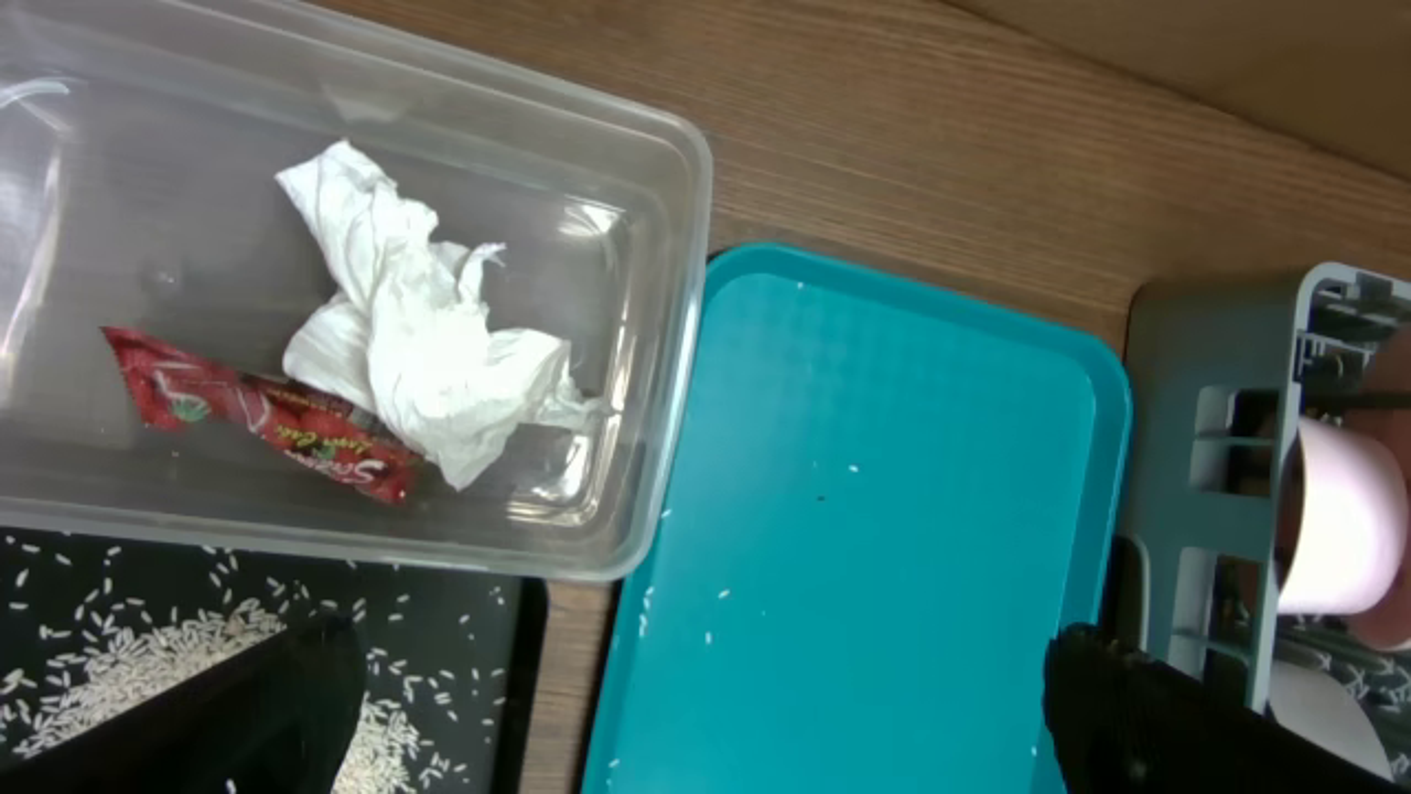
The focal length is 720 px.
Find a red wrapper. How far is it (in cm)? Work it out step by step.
Position in the image: (188, 389)
Endpoints: (121, 371), (415, 466)
Size in the image = sqrt((415 - 121)^2 + (466 - 371)^2) = 309 px
Real size ≈ 13.0 cm
Distance = focal length * real size / size in the image = 720 * 13.0 / 309 = 30.3 cm
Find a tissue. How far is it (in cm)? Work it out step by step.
Position in the image: (393, 345)
Endpoints: (362, 406), (469, 249)
Size in the image = sqrt((469 - 362)^2 + (406 - 249)^2) = 190 px
Real size ≈ 8.7 cm
Distance = focal length * real size / size in the image = 720 * 8.7 / 190 = 33.0 cm
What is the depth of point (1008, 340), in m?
0.44
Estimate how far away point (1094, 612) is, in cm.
45.1
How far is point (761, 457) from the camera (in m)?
0.40
